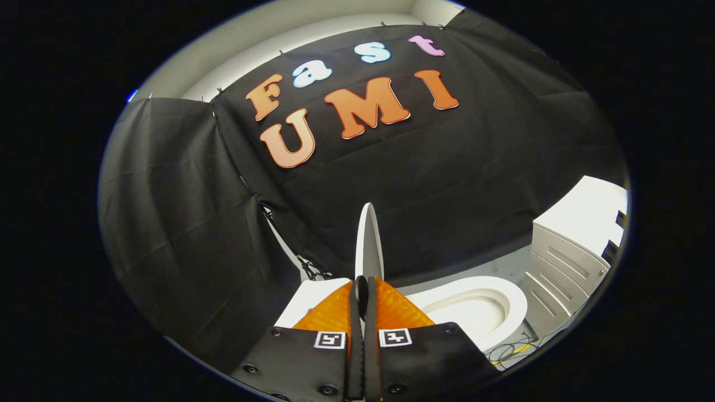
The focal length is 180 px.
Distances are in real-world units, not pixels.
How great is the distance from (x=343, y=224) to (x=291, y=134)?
0.677 meters

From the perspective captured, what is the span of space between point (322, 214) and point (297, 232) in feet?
0.950

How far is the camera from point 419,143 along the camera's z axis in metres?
0.864

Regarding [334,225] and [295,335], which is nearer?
[295,335]

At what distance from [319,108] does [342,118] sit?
0.513 ft

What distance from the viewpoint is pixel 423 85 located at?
0.741 meters

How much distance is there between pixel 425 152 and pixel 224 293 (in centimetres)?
131.7

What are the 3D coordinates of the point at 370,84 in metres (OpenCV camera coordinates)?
(0.037, -0.759, 0.758)

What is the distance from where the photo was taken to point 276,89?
783mm

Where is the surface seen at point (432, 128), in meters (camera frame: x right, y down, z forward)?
(0.359, -0.483, 0.829)

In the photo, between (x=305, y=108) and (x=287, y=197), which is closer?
(x=305, y=108)

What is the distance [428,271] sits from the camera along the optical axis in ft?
3.918

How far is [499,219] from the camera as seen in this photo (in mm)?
981

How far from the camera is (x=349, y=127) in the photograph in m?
0.856

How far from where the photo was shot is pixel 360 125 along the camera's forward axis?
850 millimetres

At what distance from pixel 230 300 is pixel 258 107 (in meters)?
1.261

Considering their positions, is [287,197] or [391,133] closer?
[391,133]

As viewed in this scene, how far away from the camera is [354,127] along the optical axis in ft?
2.804

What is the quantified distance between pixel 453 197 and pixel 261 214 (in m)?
1.209

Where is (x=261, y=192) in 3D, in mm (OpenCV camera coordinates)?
(-658, -115, 1051)

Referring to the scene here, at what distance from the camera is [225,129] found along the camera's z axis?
33.65 inches
